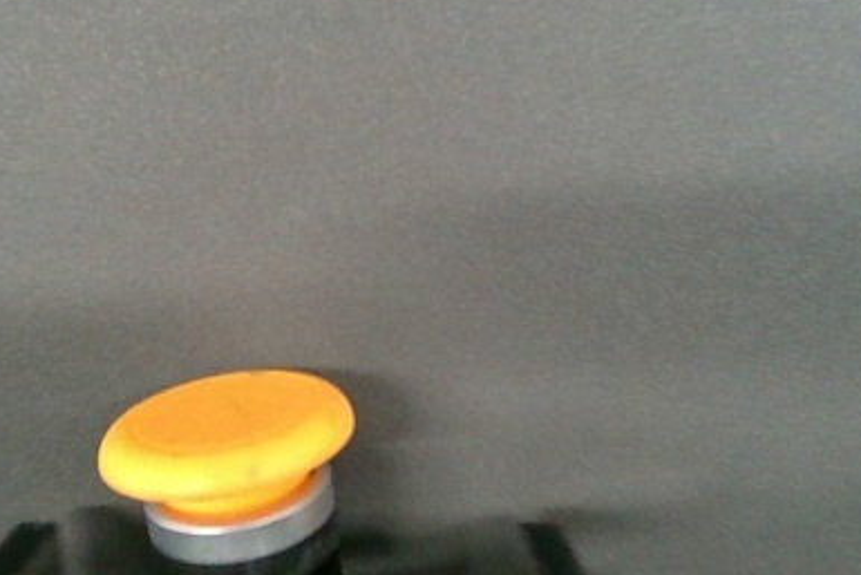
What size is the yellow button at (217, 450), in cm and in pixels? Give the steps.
Actual size: about 4.0 cm
Endpoints: (103, 479), (355, 416)
Size in pixels = sqrt((355 - 103)^2 + (479 - 416)^2) = 260 px
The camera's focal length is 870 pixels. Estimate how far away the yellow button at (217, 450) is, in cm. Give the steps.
Distance = focal length * actual size / size in pixels = 870 * 4.0 / 260 = 13.4 cm
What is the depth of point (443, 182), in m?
0.14
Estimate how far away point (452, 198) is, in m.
0.14
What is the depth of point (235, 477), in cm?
12.7
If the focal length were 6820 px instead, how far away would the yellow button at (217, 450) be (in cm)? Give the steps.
Distance = focal length * actual size / size in pixels = 6820 * 4.0 / 260 = 104.9 cm
